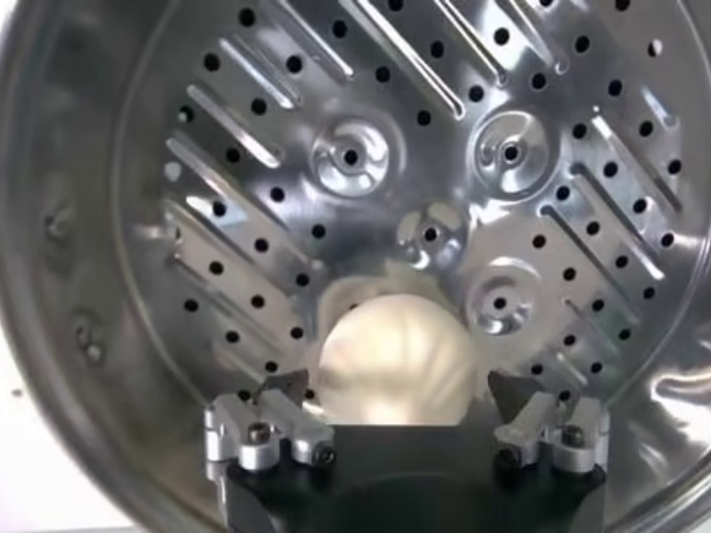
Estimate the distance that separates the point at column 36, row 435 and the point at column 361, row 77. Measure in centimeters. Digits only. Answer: 42.1
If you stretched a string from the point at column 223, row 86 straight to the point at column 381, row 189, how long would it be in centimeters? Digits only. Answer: 7.9
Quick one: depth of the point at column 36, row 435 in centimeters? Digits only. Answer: 42.0
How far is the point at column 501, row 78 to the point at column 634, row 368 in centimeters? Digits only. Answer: 16.7
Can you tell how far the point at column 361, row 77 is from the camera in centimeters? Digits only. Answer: 20.0
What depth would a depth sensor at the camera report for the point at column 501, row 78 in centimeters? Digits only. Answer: 20.1
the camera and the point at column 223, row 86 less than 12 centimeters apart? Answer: nope
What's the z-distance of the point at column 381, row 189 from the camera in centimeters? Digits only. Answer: 21.4
